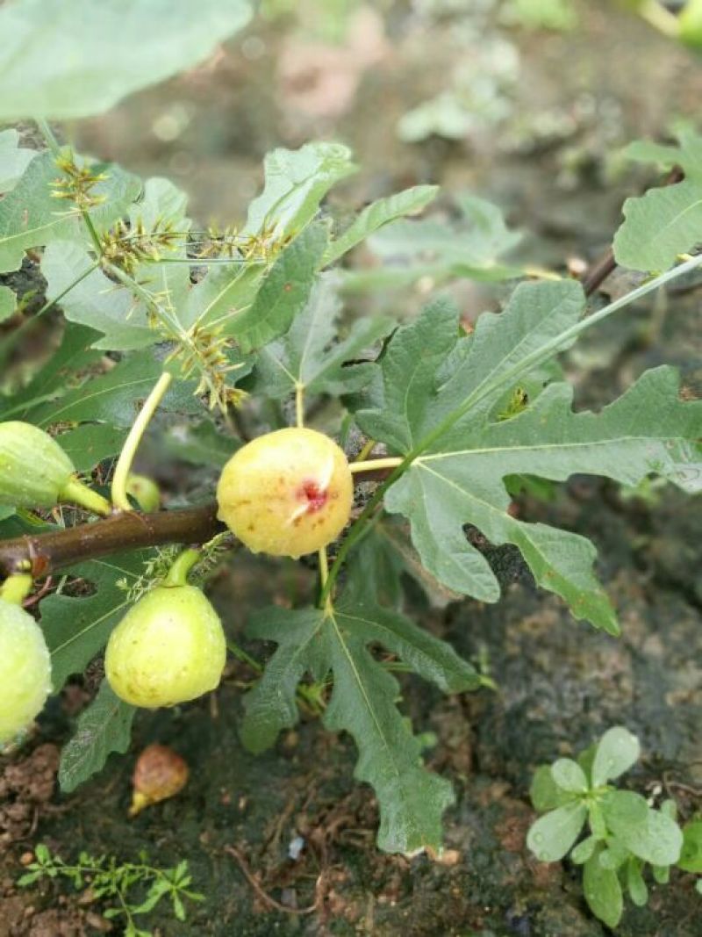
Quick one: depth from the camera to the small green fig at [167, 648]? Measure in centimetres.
42.1 cm

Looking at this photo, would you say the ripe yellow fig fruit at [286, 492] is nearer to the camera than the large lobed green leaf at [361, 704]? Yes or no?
yes

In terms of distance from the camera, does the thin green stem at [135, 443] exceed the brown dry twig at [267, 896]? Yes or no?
no

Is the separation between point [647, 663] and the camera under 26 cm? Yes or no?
no

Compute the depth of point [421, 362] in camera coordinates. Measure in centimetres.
46.3 cm

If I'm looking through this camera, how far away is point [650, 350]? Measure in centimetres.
72.6 cm

